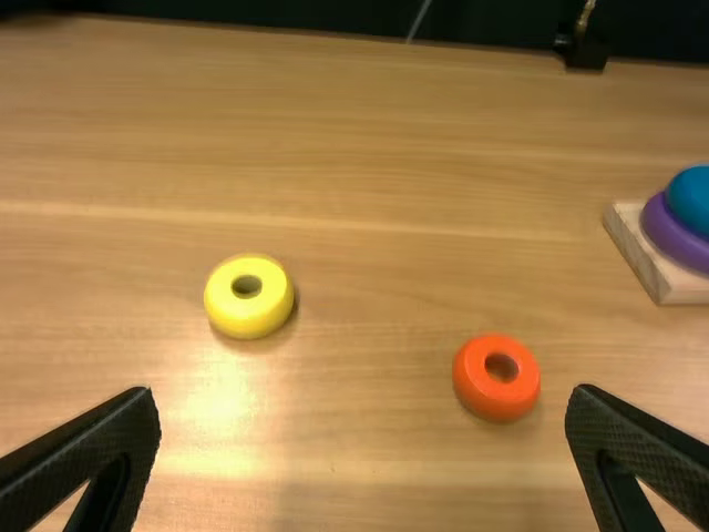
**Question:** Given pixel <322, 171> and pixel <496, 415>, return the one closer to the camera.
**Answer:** pixel <496, 415>

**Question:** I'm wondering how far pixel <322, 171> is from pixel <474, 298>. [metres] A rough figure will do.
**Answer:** 0.16

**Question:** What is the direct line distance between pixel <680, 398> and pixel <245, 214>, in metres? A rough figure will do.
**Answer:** 0.28

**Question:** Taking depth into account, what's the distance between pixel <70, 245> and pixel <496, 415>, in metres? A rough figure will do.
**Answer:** 0.27

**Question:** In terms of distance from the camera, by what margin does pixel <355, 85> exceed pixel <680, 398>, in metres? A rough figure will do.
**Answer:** 0.22

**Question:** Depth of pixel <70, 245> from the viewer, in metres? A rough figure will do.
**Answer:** 0.27

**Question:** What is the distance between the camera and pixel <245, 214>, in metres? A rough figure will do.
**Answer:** 0.30

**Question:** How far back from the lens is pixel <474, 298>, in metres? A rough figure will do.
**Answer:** 0.27

